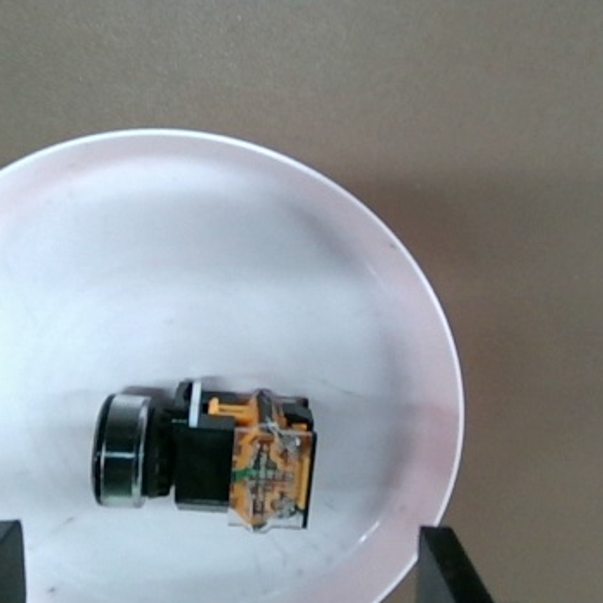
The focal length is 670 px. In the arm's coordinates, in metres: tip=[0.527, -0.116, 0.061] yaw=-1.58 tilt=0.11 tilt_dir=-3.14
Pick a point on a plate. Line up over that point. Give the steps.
Plate: at (130, 259)
Where the gripper would land: (233, 470)
Error right in the image: about -0.033 m
Error up in the image: about 0.060 m
Image right, in the arm's axes = (cos(yaw), sin(yaw)) = (cos(-1.58), sin(-1.58)) = (-0.009, -1.000)
Image up, in the arm's axes = (-sin(yaw), cos(yaw)) = (1.000, -0.009)
Move = error right * image right + error up * image up = -0.033 * (-0.009, -1.000) + 0.060 * (1.000, -0.009) = (0.060, 0.032) m
Target = tip + move = (0.527, -0.116) + (0.060, 0.032) = (0.587, -0.084) m
Length of the move = sqrt(0.060^2 + 0.032^2) = 0.068 m
Lined up to begin with (within 0.02 m)? 0.068 >= 0.02, so no
